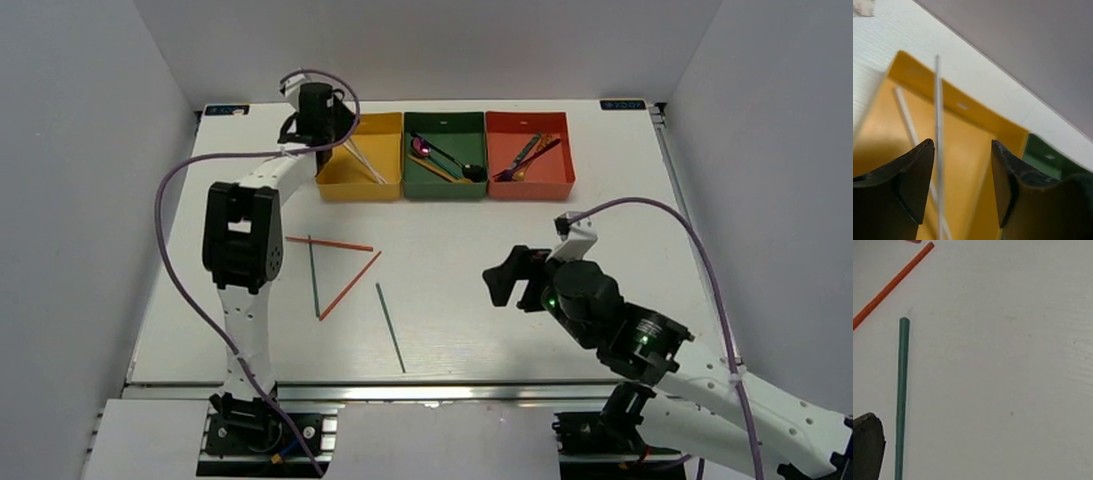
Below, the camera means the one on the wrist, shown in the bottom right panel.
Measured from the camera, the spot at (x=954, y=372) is 39.2 cm away.
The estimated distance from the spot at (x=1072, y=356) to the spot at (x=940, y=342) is 12.1 cm.
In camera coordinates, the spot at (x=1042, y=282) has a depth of 37.2 cm.
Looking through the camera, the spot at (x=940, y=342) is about 40.7 cm away.
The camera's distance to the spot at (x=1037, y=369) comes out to 35.4 cm.
